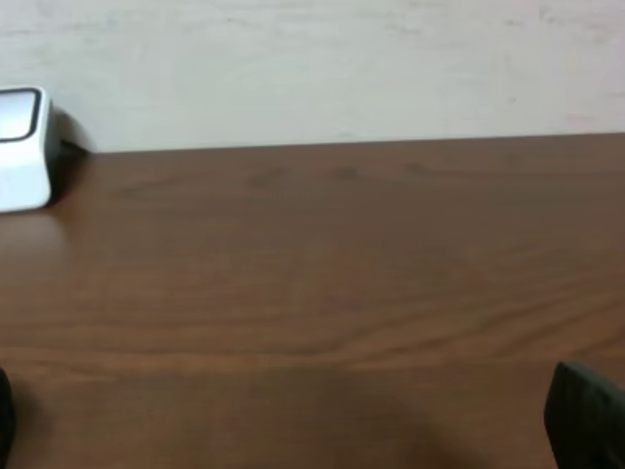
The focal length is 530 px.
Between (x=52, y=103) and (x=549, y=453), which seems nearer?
(x=549, y=453)

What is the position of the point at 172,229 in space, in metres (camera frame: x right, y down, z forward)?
(-0.121, -0.004, 0.447)

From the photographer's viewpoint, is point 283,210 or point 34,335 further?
point 283,210

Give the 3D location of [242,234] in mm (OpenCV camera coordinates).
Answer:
(-60, 0, 443)

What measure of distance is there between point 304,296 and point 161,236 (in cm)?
14.3

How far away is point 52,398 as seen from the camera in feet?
0.98

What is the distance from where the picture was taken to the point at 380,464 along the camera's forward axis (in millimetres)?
270

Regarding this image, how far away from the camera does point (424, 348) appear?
33.7 cm

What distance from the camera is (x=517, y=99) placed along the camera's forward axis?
58.3 cm

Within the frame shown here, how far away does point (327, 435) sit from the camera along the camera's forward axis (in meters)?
0.28

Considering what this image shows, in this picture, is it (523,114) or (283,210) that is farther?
(523,114)

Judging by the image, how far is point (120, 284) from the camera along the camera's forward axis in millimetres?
386

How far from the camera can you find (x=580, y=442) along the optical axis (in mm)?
90

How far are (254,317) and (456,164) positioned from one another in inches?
11.73

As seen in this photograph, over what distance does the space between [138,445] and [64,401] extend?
0.06 metres

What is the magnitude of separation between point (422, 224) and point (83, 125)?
375 millimetres

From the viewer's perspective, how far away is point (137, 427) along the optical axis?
285mm
